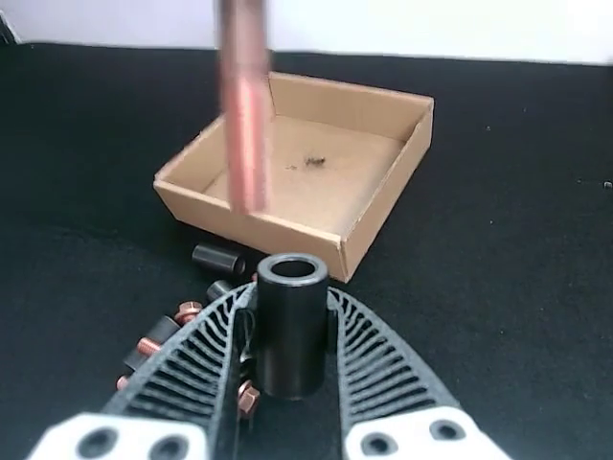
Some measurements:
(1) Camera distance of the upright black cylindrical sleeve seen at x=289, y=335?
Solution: ~11.8 centimetres
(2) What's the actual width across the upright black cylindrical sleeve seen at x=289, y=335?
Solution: ~2.0 centimetres
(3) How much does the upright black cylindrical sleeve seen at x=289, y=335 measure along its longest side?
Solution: ~4.2 centimetres
